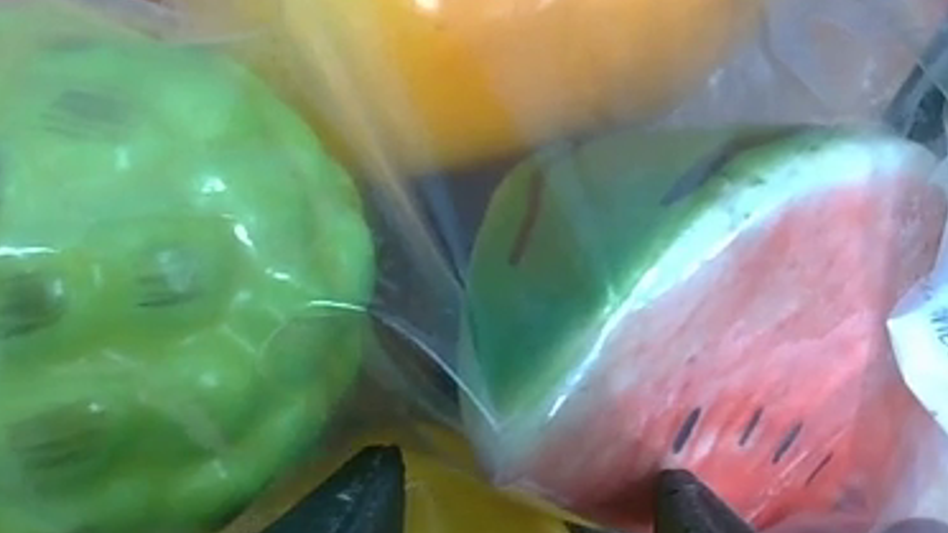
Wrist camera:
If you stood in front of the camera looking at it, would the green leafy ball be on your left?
no
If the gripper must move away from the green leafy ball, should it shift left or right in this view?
right
